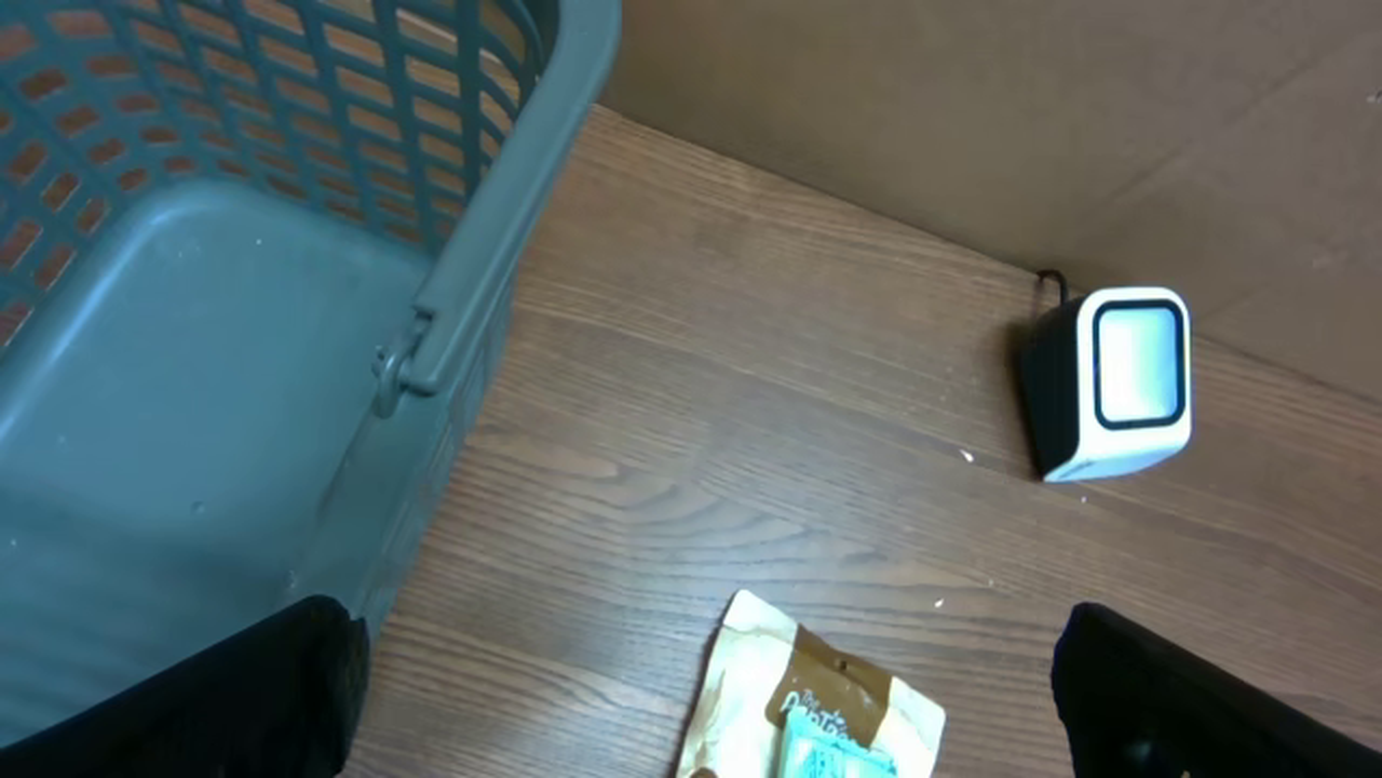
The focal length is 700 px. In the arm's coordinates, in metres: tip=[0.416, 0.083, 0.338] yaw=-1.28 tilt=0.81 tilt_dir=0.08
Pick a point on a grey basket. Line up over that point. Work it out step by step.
Grey basket: at (217, 325)
Going straight down, the gripper lands at: (566, 631)
Offset right in the image ≈ -0.216 m
Offset up in the image ≈ 0.168 m
Image right, in the arm's axes = (cos(yaw), sin(yaw)) = (cos(-1.28), sin(-1.28)) = (0.287, -0.958)
Image up, in the arm's axes = (-sin(yaw), cos(yaw)) = (0.958, 0.287)
Move = offset right × image right + offset up × image up = -0.216 × (0.287, -0.958) + 0.168 × (0.958, 0.287) = (0.099, 0.255) m
Target = tip + move = (0.416, 0.083) + (0.099, 0.255) = (0.515, 0.338) m
Distance to move = √(0.099² + 0.255²) = 0.274 m
Lined up before the move (within 0.02 m)? 0.274 ≥ 0.02, so no
